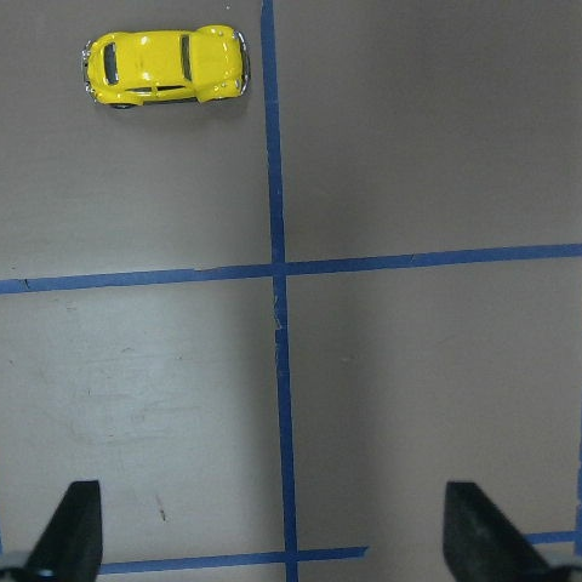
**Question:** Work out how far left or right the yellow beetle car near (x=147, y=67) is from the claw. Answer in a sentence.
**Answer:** The lateral offset of the yellow beetle car near (x=147, y=67) from the gripper fingertips is 6.5 centimeters left.

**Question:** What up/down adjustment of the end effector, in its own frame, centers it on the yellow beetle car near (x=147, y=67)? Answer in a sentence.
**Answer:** The gripper's vertical error to the yellow beetle car near (x=147, y=67), expressed in its own frame, is 18.6 centimeters up.

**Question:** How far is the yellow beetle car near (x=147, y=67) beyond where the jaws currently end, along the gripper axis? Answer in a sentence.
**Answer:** The yellow beetle car near (x=147, y=67) lies ahead of the gripper tips, along the gripper axis, by 23.7 centimeters.

